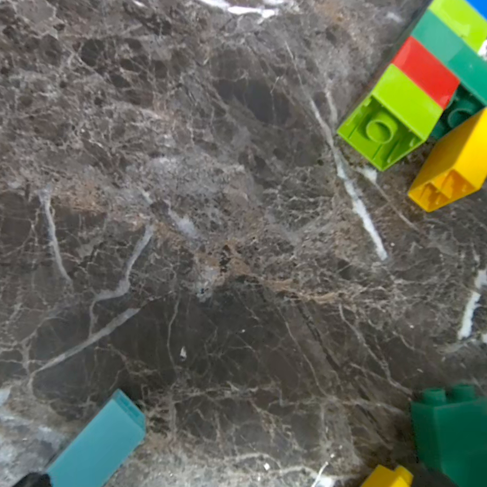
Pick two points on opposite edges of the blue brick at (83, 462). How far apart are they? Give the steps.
Physical size ≈ 1.6 cm
Opposite edges: (66, 447), (106, 482)
Apparent size = sqrt((106 - 66)^2 + (482 - 447)^2) = 53 px
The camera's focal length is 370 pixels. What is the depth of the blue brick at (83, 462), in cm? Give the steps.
Depth = focal length * physical size / apparent size = 370 * 1.6 / 53 = 11.2 cm
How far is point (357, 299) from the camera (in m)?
0.178
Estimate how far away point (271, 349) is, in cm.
16.5
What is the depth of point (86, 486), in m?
0.113
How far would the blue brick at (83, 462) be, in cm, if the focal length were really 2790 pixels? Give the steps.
Depth = focal length * physical size / apparent size = 2790 * 1.6 / 53 = 84.2 cm
